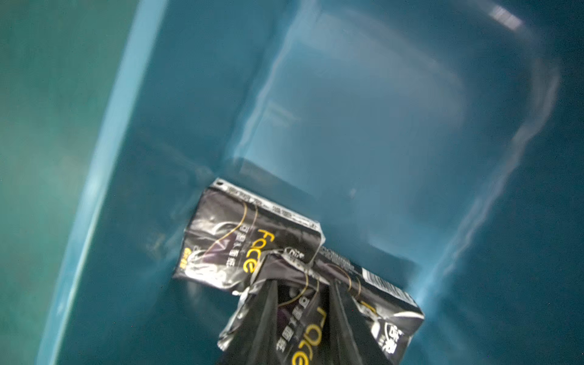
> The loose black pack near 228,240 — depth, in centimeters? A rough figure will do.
10
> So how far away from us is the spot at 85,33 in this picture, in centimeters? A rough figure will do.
11
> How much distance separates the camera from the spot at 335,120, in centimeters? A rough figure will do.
11
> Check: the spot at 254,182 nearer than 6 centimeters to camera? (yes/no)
No
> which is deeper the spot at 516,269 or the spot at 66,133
spot at 66,133
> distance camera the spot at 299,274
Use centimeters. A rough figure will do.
9
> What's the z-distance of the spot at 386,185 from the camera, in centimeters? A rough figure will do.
12
